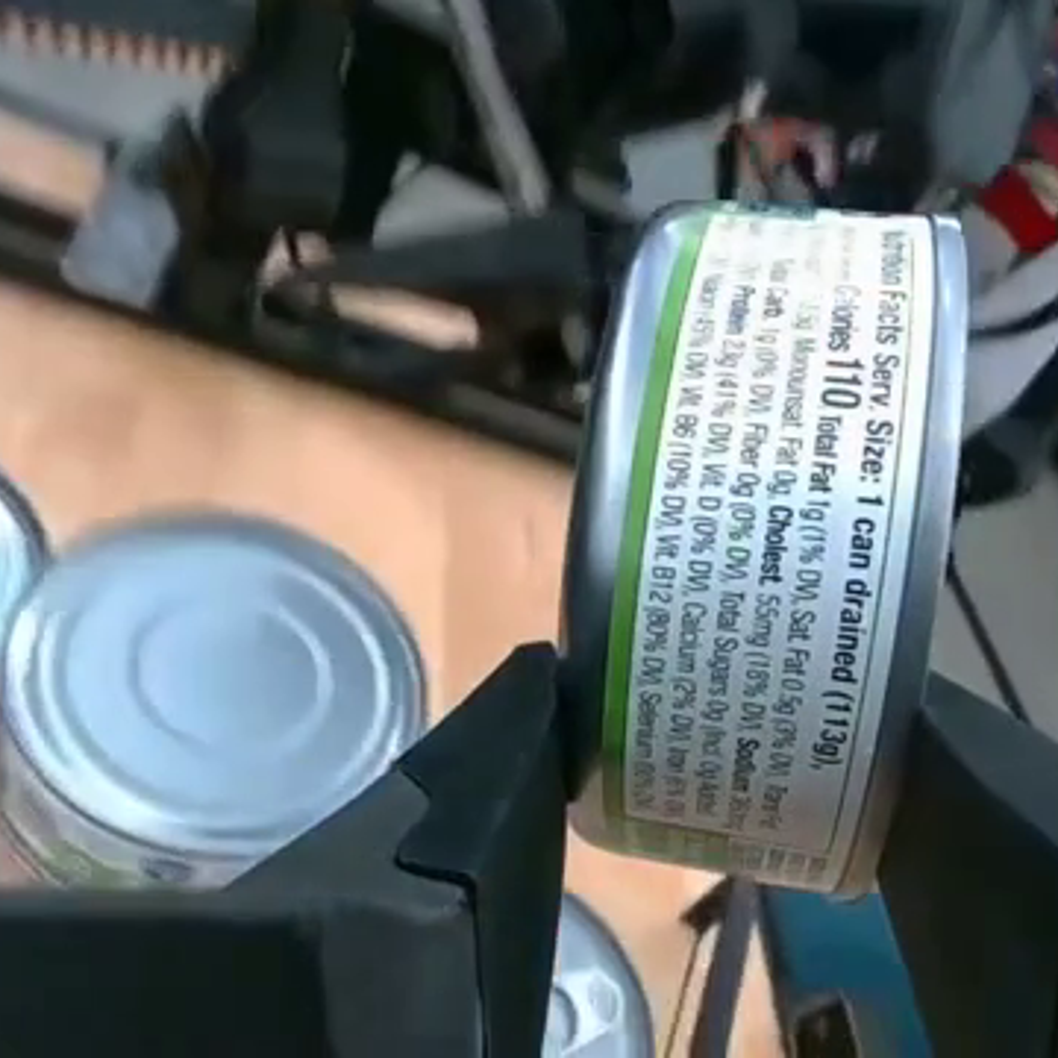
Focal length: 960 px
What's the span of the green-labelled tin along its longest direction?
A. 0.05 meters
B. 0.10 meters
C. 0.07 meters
C.
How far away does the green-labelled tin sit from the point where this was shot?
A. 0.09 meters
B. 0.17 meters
A.
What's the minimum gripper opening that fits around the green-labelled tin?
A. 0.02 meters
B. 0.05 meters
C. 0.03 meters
C.
